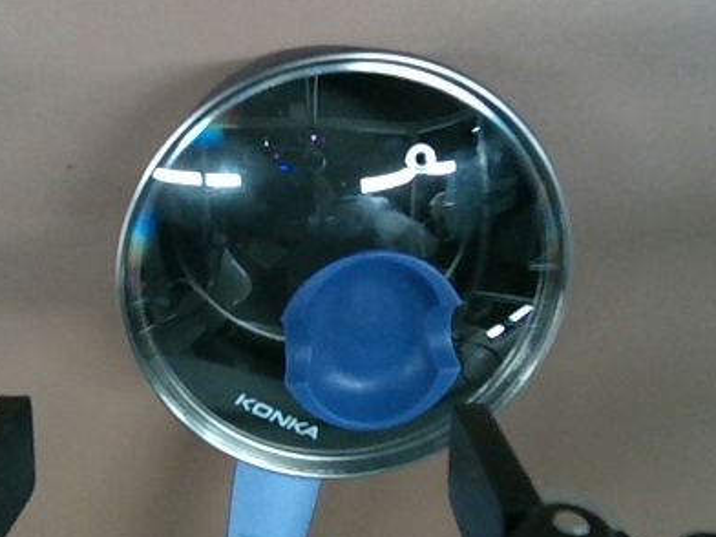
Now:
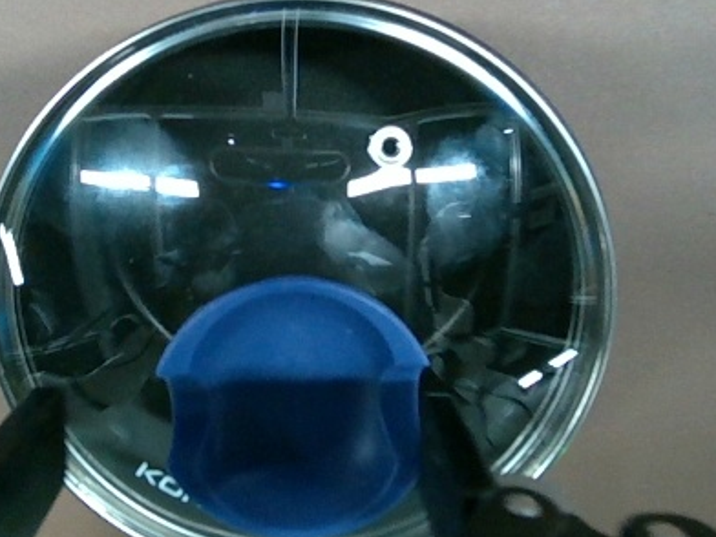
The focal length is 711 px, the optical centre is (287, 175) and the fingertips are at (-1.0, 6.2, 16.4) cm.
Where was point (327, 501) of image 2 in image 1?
[393, 400]
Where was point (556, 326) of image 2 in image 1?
[517, 285]
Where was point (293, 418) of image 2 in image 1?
[369, 345]
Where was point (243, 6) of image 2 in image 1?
[305, 65]
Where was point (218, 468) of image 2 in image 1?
[318, 384]
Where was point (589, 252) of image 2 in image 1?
[553, 228]
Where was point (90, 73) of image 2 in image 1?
[197, 118]
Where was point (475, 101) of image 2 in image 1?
[457, 113]
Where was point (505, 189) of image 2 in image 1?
[478, 181]
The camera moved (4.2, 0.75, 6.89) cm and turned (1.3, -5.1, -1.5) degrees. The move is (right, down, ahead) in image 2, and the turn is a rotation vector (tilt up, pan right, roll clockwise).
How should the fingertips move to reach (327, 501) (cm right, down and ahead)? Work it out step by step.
Match in image 1: (393, 400)
Lens distortion: small
With the camera's turn undone = (393, 400) rotated by (-1.3, 5.1, 1.5) degrees = (453, 426)
Parallax in x = 453 - 327 = 126 px
Pixels from centre = 453 - 287 = 166 px
Depth = (focal length * move right - pixels from centre * move ahead) / parallax = (711 * 4.2 - 166 * 6.89) / 126 = (2986.2 - 1143.74) / 126 = 1842.46 / 126 = 14.6 cm
Right of the camera = (x - centre x) * depth / focal length = (327 - 287) * 14.6 / 711 = 0.8 cm
Down from the camera = (y - centre y) * depth / focal length = (501 - 175) * 14.6 / 711 = 6.7 cm
Offset = (right, down, depth) - fingertips = (0.8, 6.7, 14.6) - (-1.0, 6.2, 16.4) = (1.8, 0.5, -1.8) cm
Would the fingertips close on that exact spot? yes
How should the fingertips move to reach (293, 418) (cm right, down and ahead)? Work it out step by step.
Match in image 1: (369, 345)
Lens distortion: small
With the camera's turn undone = (369, 345) rotated by (-1.3, 5.1, 1.5) degrees = (430, 368)
Parallax in x = 430 - 293 = 137 px
Pixels from centre = 430 - 287 = 143 px
Depth = (focal length * move right - pixels from centre * move ahead) / parallax = (711 * 4.2 - 143 * 6.89) / 137 = (2986.2 - 985.27) / 137 = 2000.93 / 137 = 14.6 cm
Right of the camera = (x - centre x) * depth / focal length = (293 - 287) * 14.6 / 711 = 0.1 cm
Down from the camera = (y - centre y) * depth / focal length = (418 - 175) * 14.6 / 711 = 5.0 cm
Offset = (right, down, depth) - fingertips = (0.1, 5.0, 14.6) - (-1.0, 6.2, 16.4) = (1.1, -1.2, -1.8) cm
Would the fingertips close on that exact spot? maybe
